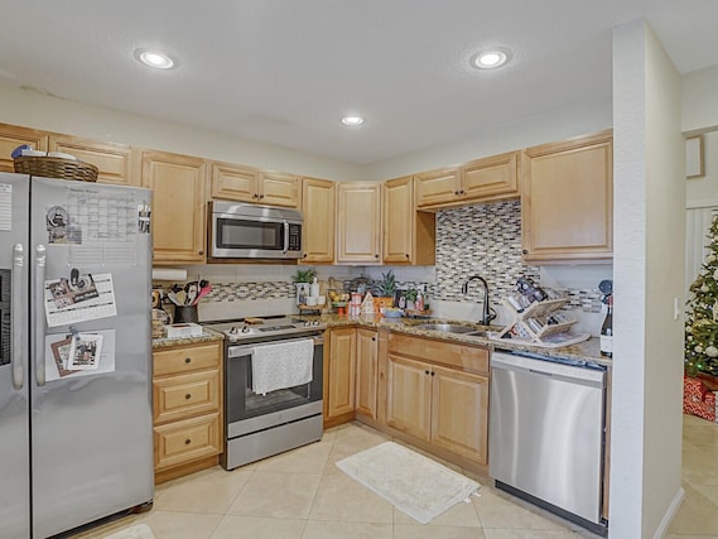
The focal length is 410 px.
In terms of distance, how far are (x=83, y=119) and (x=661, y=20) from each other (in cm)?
334

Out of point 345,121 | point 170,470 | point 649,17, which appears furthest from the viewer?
point 345,121

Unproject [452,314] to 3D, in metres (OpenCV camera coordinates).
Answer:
(0.82, 0.40, 3.54)

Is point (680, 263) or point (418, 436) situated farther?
point (418, 436)

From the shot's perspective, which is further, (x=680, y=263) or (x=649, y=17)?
(x=680, y=263)

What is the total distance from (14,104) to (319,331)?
243 centimetres

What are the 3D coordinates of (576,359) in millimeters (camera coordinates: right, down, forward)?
(1113, 459, 2058)

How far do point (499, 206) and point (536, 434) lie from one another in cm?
172

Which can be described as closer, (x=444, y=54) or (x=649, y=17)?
(x=649, y=17)

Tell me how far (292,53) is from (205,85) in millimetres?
701

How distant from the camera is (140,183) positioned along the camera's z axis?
2.74 metres

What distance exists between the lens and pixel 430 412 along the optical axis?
282 cm

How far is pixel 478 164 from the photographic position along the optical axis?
293 cm

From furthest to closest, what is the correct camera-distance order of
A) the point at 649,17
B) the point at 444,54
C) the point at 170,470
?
the point at 170,470
the point at 444,54
the point at 649,17

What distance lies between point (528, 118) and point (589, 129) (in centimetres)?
46

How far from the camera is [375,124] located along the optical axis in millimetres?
3137

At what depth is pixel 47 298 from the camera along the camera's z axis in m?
1.92

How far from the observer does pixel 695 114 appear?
6.93 feet

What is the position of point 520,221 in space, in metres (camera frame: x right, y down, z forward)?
(1.18, -0.35, 2.95)

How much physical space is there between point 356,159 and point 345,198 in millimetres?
671

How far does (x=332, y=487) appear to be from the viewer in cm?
248

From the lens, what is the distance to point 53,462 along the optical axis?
1.97 m

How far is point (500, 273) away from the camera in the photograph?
318 cm
